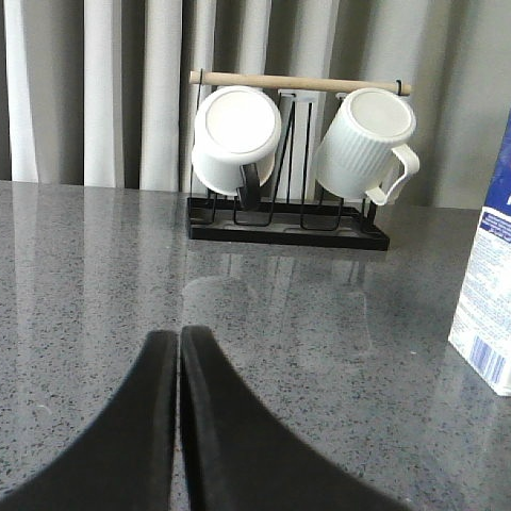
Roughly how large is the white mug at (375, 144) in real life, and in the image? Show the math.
Physical span ≈ 11.6 cm
Opposite edges: (346, 198), (400, 99)
Span in the image = √((400 − 346)² + (198 − 99)²) = 113 px
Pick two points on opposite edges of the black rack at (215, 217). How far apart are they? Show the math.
Physical span ≈ 17.0 cm
Opposite edges: (286, 244), (295, 97)
Span in the image = √((295 − 286)² + (244 − 97)²) = 147 px
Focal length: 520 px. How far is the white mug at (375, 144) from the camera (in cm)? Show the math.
Distance from the camera = focal length × physical span / span in the image = 520 × 11.6 / 113 = 53.4 cm
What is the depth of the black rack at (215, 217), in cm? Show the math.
Distance from the camera = focal length × physical span / span in the image = 520 × 17.0 / 147 = 60.1 cm
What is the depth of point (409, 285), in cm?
49.7
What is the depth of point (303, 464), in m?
0.066
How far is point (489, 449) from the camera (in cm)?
29.0
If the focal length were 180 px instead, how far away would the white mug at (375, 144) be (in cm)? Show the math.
Distance from the camera = focal length × physical span / span in the image = 180 × 11.6 / 113 = 18.5 cm
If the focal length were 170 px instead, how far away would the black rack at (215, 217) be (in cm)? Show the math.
Distance from the camera = focal length × physical span / span in the image = 170 × 17.0 / 147 = 19.7 cm
